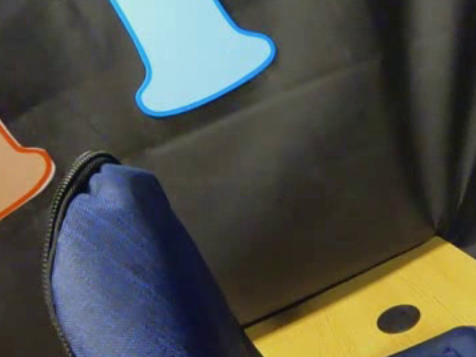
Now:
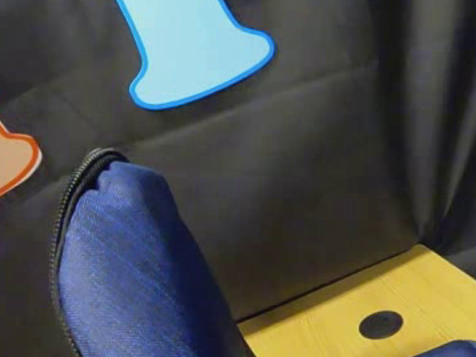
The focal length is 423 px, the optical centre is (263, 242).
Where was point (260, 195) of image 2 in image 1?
[272, 195]
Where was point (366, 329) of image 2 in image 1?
[383, 324]
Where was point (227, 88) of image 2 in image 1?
[231, 92]
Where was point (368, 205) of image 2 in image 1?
[381, 200]
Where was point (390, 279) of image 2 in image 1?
[406, 272]
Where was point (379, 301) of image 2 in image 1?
[396, 295]
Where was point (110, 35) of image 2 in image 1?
[112, 46]
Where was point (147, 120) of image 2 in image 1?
[155, 128]
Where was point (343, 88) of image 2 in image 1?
[347, 85]
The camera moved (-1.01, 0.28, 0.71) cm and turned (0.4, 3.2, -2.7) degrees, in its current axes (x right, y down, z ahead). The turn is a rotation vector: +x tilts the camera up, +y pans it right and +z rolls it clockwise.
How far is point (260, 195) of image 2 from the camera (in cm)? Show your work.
Match in image 1: (272, 195)
Lens distortion: too large to triangulate
Depth ≈ 45.7 cm
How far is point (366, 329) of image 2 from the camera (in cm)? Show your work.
Match in image 1: (383, 324)
Lens distortion: too large to triangulate
Depth ≈ 49.4 cm
